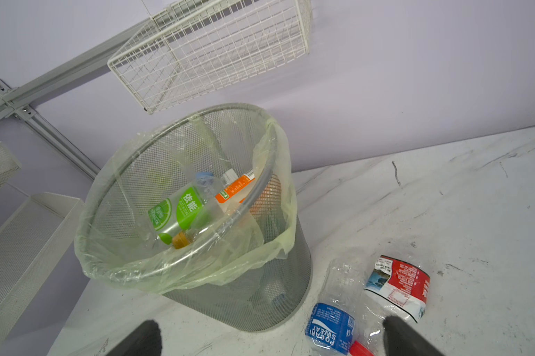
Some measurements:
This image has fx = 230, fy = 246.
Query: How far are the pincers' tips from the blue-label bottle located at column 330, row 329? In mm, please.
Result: 272
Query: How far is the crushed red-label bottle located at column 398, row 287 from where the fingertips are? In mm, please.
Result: 325
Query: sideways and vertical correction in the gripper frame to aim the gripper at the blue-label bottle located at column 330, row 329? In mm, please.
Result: right by 84; down by 209
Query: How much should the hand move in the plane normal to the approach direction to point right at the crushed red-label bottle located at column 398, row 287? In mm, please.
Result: right by 190; down by 178
